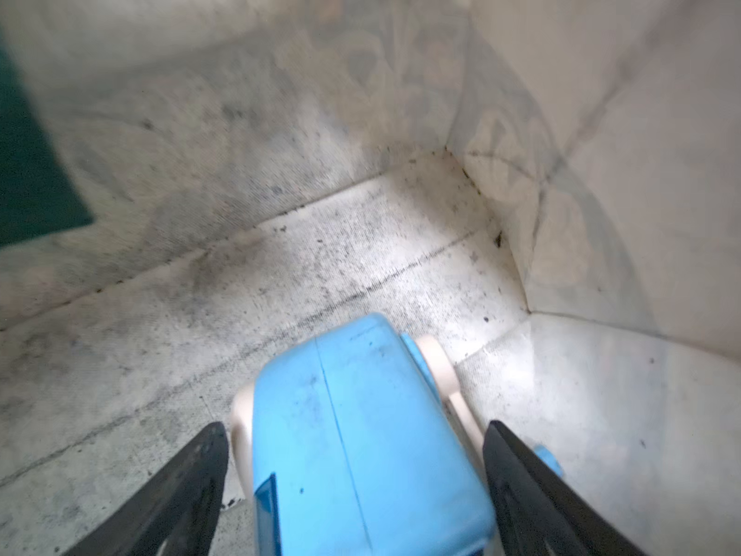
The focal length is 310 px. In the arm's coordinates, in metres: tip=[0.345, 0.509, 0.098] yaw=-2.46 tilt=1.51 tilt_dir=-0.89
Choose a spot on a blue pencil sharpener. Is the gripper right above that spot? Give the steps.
Blue pencil sharpener: pixel (362, 433)
Going straight down, the gripper lands at: (359, 450)
Error right in the image ~ 0.001 m
Error up in the image ~ 0.001 m
Image right, in the arm's axes = (cos(yaw), sin(yaw)) = (cos(-2.46), sin(-2.46)) = (-0.777, -0.630)
Image up, in the arm's axes = (-sin(yaw), cos(yaw)) = (0.630, -0.777)
Move = error right * image right + error up * image up = 0.001 * (-0.777, -0.630) + 0.001 * (0.630, -0.777) = (0.000, -0.001) m
Target = tip + move = (0.345, 0.509) + (0.000, -0.001) = (0.345, 0.508) m
Distance to move = sqrt(0.000**2 + (-0.001)**2) = 0.001 m
Lined up (within 0.02 m)? 0.001 < 0.02, so yes
